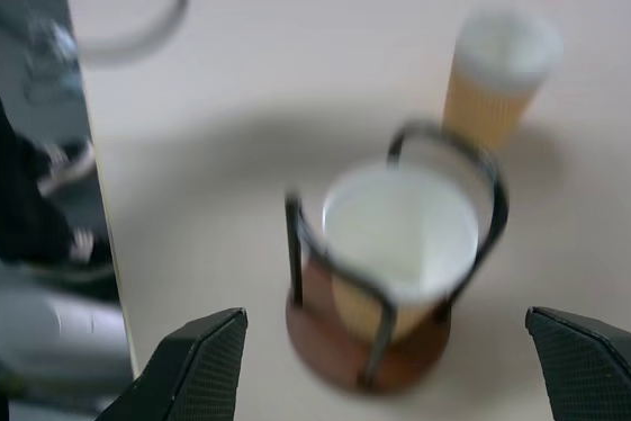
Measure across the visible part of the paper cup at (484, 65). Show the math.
True size ~ 6.3 cm
Edges: (455, 46), (531, 97)
Size in the image = sqrt((531 - 455)**2 + (97 - 46)**2) = 92 px
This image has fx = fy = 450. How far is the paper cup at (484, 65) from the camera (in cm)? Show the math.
Depth = focal length * true size / size in the image = 450 * 6.3 / 92 = 30.8 cm
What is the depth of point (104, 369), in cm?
43.8
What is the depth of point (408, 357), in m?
0.27
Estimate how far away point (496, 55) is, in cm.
33.0
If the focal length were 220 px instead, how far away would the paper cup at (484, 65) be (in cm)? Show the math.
Depth = focal length * true size / size in the image = 220 * 6.3 / 92 = 15.1 cm
